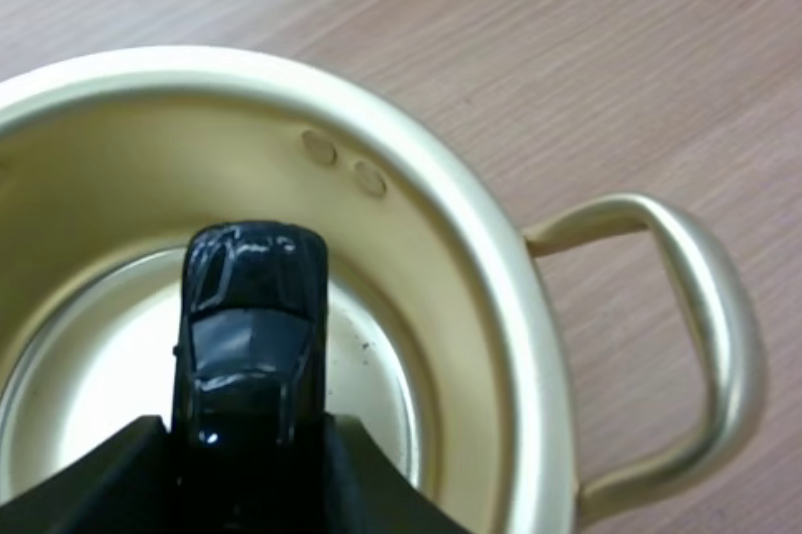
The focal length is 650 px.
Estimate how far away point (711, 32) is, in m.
0.233
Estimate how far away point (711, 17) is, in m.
0.235
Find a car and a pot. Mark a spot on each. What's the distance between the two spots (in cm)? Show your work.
Car: pixel (249, 413), depth ≈ 10.7 cm
Pot: pixel (464, 296), depth ≈ 12.7 cm
Difference in the image plane ≈ 4.4 cm
Depth difference = 12.7 - 10.7 = 2.0 cm
Straight-line distance = √(difference in the image plane² + depth difference²) = √(4.4² + 2.0²) = 4.8 cm
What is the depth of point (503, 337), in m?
0.120
